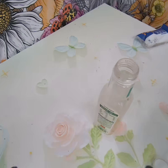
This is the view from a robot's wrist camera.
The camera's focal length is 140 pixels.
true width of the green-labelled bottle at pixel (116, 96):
5.8 centimetres
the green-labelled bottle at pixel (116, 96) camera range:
24.7 centimetres
